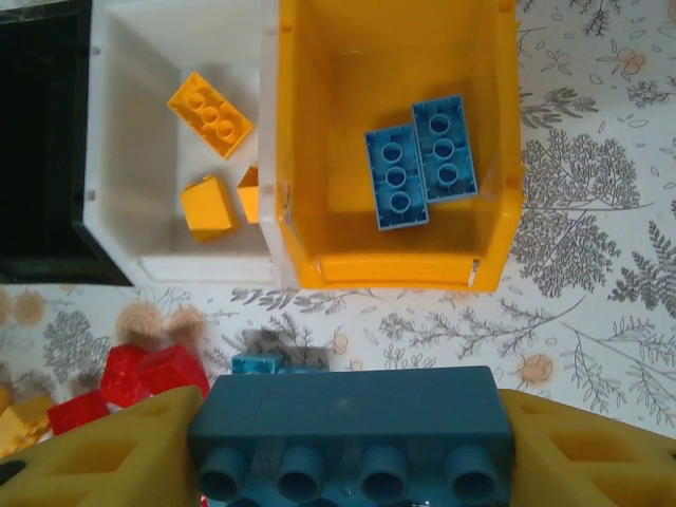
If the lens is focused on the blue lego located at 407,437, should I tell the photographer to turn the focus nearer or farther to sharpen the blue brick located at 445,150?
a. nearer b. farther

b

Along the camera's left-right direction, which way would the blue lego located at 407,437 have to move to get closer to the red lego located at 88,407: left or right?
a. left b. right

a

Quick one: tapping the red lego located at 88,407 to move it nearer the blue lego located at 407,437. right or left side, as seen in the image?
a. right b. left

b

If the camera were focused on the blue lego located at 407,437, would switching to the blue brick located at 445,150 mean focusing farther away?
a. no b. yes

b

